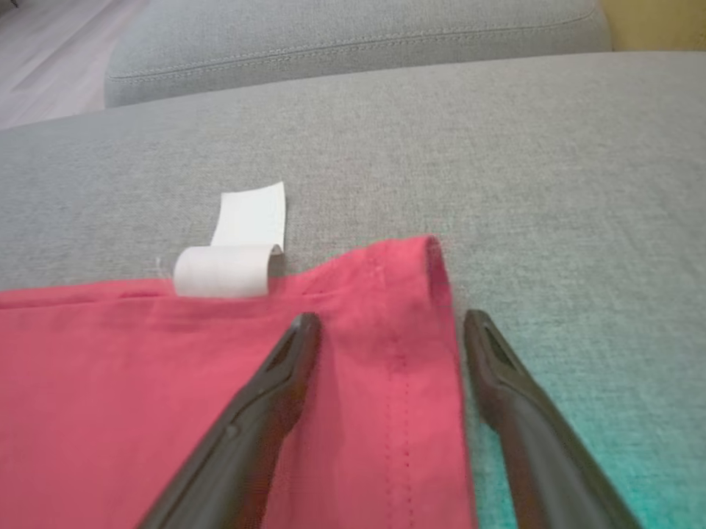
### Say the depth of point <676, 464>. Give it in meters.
Around 0.070 meters

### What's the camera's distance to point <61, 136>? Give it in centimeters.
Around 22.1 centimeters

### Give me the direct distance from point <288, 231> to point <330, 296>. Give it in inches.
Around 1.4 inches

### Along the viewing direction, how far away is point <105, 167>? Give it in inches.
Around 7.2 inches

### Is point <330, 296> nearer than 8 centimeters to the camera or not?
No

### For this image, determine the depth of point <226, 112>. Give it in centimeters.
Around 20.6 centimeters

